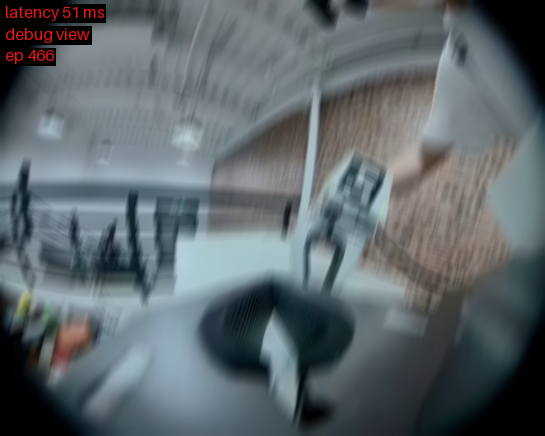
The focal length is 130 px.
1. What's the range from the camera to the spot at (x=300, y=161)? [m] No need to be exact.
1.5 m.
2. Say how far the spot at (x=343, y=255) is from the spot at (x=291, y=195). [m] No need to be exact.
1.6 m.
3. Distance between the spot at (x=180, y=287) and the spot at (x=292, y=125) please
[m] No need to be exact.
2.1 m.
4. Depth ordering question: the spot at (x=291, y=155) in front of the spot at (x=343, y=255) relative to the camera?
No.
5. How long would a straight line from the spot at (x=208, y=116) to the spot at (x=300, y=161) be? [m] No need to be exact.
3.2 m.
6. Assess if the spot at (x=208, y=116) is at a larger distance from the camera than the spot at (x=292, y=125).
Yes.
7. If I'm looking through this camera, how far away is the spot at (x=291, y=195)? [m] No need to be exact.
1.7 m.
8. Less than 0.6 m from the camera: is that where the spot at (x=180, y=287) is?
Yes.
